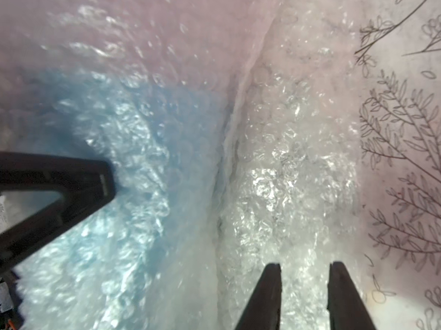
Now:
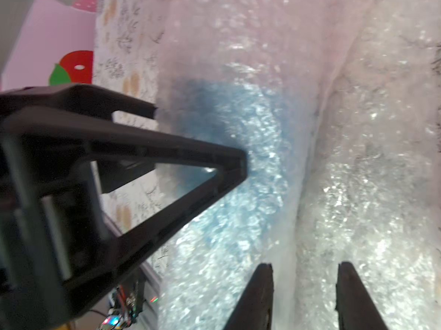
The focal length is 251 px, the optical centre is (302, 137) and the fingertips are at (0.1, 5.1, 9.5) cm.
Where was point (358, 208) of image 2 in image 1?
[284, 218]
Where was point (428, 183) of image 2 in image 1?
[354, 186]
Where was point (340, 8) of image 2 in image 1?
out of view
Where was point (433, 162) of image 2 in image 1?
[358, 163]
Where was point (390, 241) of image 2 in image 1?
[318, 253]
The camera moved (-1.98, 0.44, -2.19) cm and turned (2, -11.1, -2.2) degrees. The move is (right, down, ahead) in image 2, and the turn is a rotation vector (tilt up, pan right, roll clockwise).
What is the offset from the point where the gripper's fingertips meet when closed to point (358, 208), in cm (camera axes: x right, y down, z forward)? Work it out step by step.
Same point in image 1: (284, 218)
Lens distortion: small
Without the rotation = (284, 218) rotated by (-2, 11.1, 2.2) degrees = (330, 228)
Disparity in x = 330 - 358 = -28 px
Pixels from centre = 330 - 302 = 28 px
Depth = (focal length * move right - pixels from centre * move ahead) / disparity = (251 * (-1.98) - 28 * (-2.19)) / (-28) = (-496.98 - (-61.32)) / (-28) = -435.66 / (-28) = 15.6 cm
Right of the camera ~ 3.5 cm
Down from the camera ~ 4.1 cm
Offset = (right, down, depth) - fingertips = (3.5, 4.1, 15.6) - (0.1, 5.1, 9.5) = (3.4, -1.0, 6.1) cm
If I closed now, would that point be between the fingertips? no
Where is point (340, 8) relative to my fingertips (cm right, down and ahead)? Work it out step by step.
Same point in image 1: out of view, so can't triangulate
Depth ~ 16.9 cm
Right of the camera ~ 2.5 cm
Down from the camera ~ -8.1 cm
Offset = (right, down, depth) - fingertips = (2.5, -8.1, 16.9) - (0.1, 5.1, 9.5) = (2.4, -13.2, 7.4) cm
If I closed now, would that point be between the fingertips? no
